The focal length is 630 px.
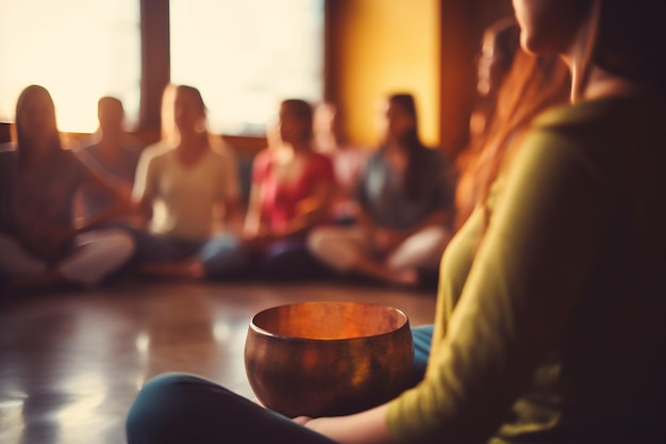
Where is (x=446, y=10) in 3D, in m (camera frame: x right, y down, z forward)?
(0.99, -1.85, 5.50)

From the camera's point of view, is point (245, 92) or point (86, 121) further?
point (245, 92)

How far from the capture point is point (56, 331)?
2.31 m

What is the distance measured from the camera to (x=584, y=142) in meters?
0.51

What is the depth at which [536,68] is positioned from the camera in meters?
0.95

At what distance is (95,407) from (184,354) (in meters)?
0.48

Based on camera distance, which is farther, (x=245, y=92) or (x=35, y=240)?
(x=245, y=92)

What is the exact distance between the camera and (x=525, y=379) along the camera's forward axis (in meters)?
0.55

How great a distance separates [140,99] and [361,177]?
213 centimetres

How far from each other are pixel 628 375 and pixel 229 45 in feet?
17.4

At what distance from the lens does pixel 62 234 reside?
321cm

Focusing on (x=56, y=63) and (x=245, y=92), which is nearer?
(x=56, y=63)

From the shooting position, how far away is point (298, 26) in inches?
237

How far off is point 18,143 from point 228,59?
2618mm

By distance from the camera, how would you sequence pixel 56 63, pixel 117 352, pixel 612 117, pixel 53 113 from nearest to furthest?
pixel 612 117 → pixel 117 352 → pixel 53 113 → pixel 56 63

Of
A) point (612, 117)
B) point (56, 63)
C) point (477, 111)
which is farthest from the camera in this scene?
point (477, 111)

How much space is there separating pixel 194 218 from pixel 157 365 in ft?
6.17

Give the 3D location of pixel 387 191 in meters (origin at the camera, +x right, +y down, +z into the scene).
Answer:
(0.31, -0.17, 3.55)

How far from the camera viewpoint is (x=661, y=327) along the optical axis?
55 cm

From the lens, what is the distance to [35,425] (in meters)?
1.44

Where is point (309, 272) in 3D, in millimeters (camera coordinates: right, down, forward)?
(-135, 282, 3561)

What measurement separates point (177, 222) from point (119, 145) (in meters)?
0.62

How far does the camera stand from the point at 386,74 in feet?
19.3
